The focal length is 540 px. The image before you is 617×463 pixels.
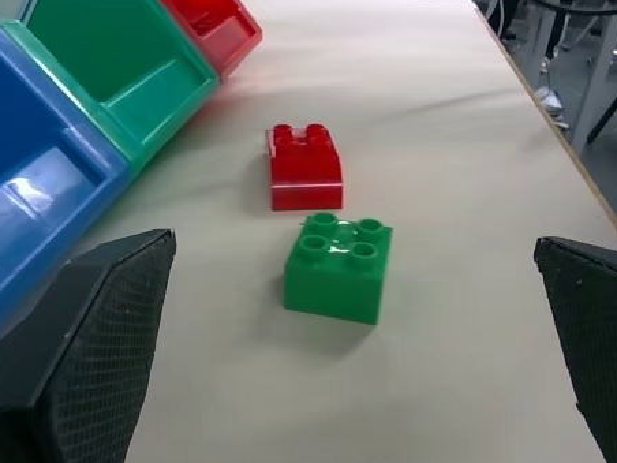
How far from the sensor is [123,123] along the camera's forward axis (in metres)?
0.22

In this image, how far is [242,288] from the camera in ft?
0.64

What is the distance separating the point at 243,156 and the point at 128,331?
0.22m

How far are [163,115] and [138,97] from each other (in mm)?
14

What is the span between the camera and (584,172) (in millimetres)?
283

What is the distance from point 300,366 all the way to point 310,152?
115mm

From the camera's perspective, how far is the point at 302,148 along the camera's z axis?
0.826 feet

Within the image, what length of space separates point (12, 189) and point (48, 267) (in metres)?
0.03

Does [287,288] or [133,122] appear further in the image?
[133,122]

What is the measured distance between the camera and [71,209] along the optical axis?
17.1cm

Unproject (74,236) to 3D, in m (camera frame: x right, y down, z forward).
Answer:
(-0.073, 0.002, 0.169)

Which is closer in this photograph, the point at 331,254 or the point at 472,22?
the point at 331,254

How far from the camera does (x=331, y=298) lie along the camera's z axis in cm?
17.9

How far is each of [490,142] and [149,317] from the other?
0.27 m

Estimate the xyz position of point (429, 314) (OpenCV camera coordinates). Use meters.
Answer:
(0.042, 0.029, 0.187)

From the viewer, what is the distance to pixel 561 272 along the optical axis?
9.4cm

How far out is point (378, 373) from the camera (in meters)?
0.16

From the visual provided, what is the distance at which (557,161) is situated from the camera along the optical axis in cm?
29.3

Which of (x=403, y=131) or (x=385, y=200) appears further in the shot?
(x=403, y=131)

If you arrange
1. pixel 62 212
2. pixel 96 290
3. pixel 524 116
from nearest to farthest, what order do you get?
pixel 96 290 → pixel 62 212 → pixel 524 116

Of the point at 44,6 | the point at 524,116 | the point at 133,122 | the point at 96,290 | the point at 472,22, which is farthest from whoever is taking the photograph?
the point at 472,22

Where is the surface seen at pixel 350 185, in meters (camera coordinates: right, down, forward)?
(0.020, -0.023, 0.265)

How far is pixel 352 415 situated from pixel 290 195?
114 millimetres
